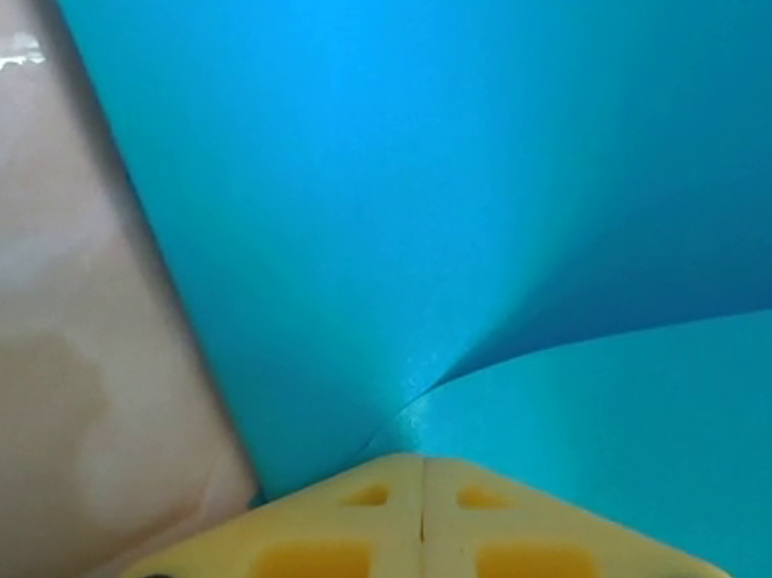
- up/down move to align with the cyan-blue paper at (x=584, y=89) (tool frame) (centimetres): 4.3 up
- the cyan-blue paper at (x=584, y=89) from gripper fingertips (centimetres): 5.2
